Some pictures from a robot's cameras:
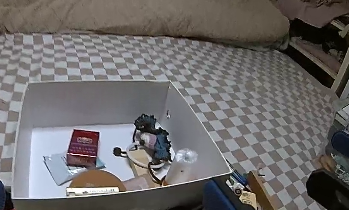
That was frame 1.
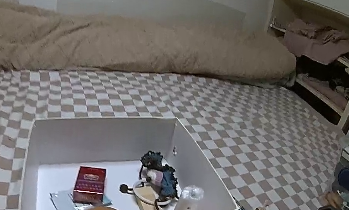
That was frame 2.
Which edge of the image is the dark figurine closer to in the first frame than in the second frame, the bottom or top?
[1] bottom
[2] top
2
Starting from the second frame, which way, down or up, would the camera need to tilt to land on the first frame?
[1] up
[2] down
2
